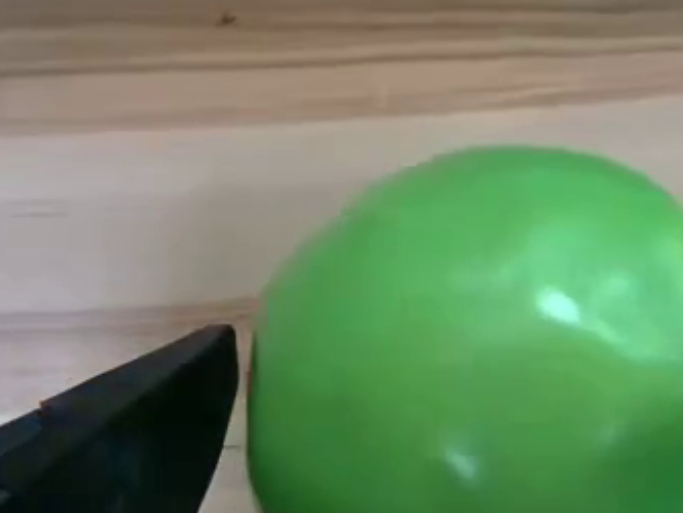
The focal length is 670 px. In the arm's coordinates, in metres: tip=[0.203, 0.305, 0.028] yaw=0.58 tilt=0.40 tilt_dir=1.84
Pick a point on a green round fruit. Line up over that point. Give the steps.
Green round fruit: at (505, 386)
Going straight down, the gripper lands at: (498, 361)
Error right in the picture ≈ -0.006 m
Error up in the picture ≈ 0.002 m
Picture right, in the arm's axes = (cos(yaw), sin(yaw)) = (cos(0.58), sin(0.58)) = (0.836, 0.548)
Picture up, in the arm's axes = (-sin(yaw), cos(yaw)) = (-0.548, 0.836)
Move = error right × picture right + error up × picture up = -0.006 × (0.836, 0.548) + 0.002 × (-0.548, 0.836) = (-0.006, -0.002) m
New position = tip + move = (0.203, 0.305) + (-0.006, -0.002) = (0.197, 0.303) m
Distance to move = √((-0.006)² + (-0.002)²) = 0.006 m
Already lined up (within 0.02 m)? 0.006 < 0.02, so yes
